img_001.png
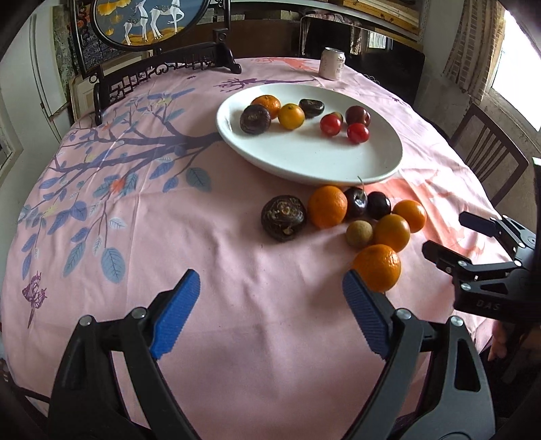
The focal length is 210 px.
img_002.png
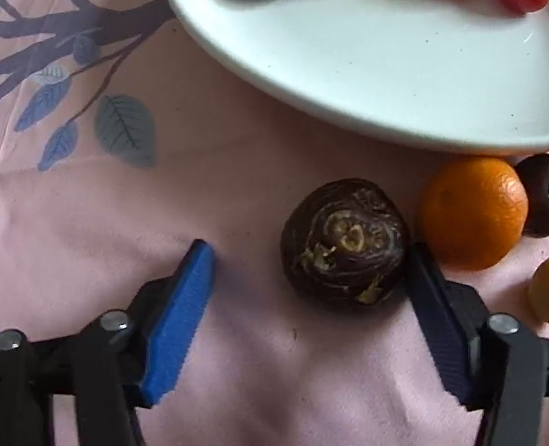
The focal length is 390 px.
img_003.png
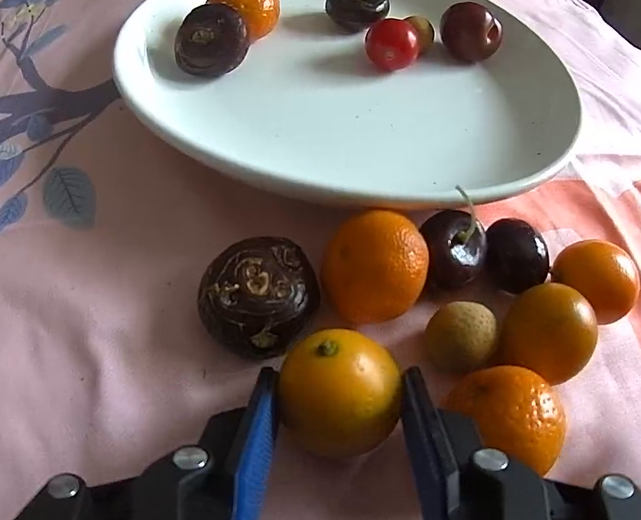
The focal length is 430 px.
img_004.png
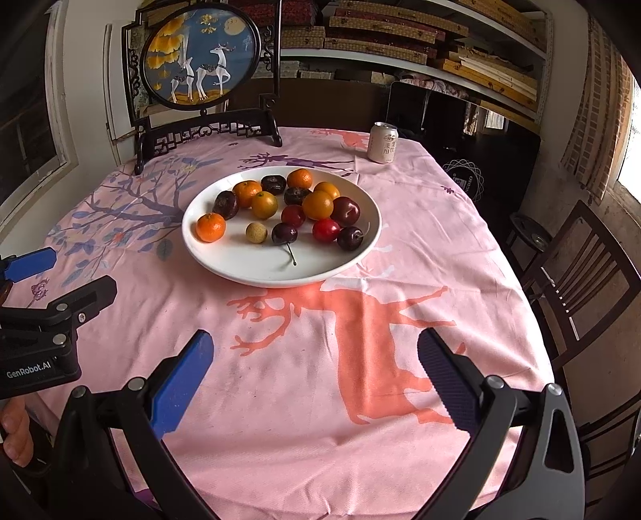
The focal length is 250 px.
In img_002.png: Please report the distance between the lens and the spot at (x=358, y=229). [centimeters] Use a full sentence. The distance from the camera to the spot at (x=358, y=229) is 10.8 centimeters.
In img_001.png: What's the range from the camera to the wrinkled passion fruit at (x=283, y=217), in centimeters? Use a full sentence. The depth of the wrinkled passion fruit at (x=283, y=217) is 16.8 centimeters.
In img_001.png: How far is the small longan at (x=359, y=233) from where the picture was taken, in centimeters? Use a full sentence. The small longan at (x=359, y=233) appears at a camera distance of 16.6 centimeters.
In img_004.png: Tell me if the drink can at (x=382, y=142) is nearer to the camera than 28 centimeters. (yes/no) no
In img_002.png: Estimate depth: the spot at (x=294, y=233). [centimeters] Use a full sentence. The depth of the spot at (x=294, y=233) is 11.5 centimeters.
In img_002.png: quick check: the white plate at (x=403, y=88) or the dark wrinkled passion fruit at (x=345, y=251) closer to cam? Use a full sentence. Of the white plate at (x=403, y=88) and the dark wrinkled passion fruit at (x=345, y=251), nearest the camera position is the dark wrinkled passion fruit.
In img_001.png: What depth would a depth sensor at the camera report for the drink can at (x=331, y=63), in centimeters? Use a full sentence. The depth at the drink can at (x=331, y=63) is 42.0 centimeters.
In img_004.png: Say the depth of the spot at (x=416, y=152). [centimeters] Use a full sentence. The distance from the camera to the spot at (x=416, y=152) comes out to 60.6 centimeters.
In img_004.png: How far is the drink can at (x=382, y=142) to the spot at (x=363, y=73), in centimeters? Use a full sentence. Measured in 3D, the distance from the drink can at (x=382, y=142) to the spot at (x=363, y=73) is 91.1 centimeters.
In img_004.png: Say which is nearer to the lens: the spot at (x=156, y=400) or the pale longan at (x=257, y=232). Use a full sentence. Between the pale longan at (x=257, y=232) and the spot at (x=156, y=400), the nearer to the camera turns out to be the spot at (x=156, y=400).
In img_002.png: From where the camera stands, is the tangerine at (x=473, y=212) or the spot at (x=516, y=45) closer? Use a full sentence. In the depth comparison of the tangerine at (x=473, y=212) and the spot at (x=516, y=45), the closer one is the tangerine at (x=473, y=212).
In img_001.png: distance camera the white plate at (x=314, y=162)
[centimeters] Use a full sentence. The depth at the white plate at (x=314, y=162) is 23.2 centimeters.
